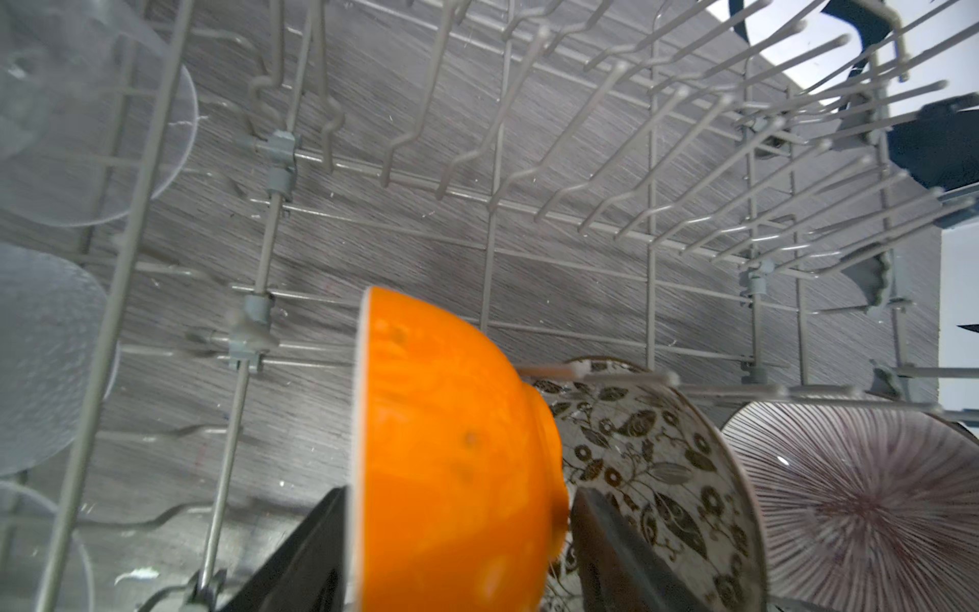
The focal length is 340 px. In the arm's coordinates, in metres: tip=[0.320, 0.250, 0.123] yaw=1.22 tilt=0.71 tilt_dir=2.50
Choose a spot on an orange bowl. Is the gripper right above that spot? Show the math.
Orange bowl: at (451, 451)
Going straight down, the gripper lands at: (473, 504)
Error right in the image ≈ -0.012 m
Error up in the image ≈ 0.017 m
Image right, in the arm's axes = (cos(yaw), sin(yaw)) = (cos(1.22), sin(1.22)) = (0.344, 0.939)
Image up, in the arm's axes = (-sin(yaw), cos(yaw)) = (-0.939, 0.344)
Move = error right × image right + error up × image up = -0.012 × (0.344, 0.939) + 0.017 × (-0.939, 0.344) = (-0.020, -0.005) m
New position = tip + move = (0.320, 0.250) + (-0.020, -0.005) = (0.300, 0.245) m
Distance to move = √((-0.020)² + (-0.005)²) = 0.021 m
Lined up (within 0.02 m)? 0.021 ≥ 0.02, so no
